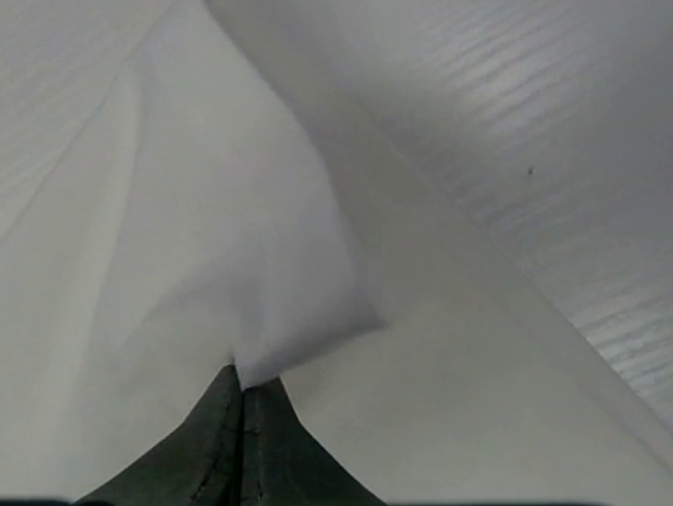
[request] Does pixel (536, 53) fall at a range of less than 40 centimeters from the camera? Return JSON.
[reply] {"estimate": true}
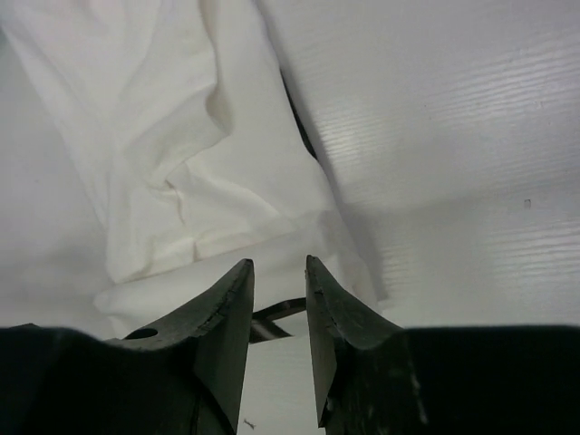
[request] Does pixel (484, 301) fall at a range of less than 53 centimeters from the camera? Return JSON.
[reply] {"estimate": true}
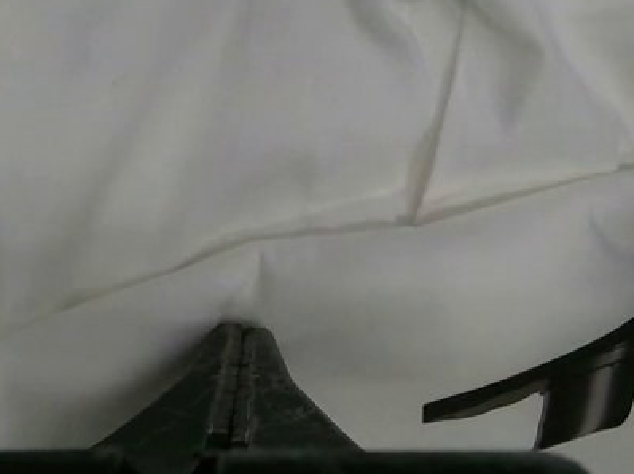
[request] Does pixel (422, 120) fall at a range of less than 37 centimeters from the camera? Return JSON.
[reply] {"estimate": true}
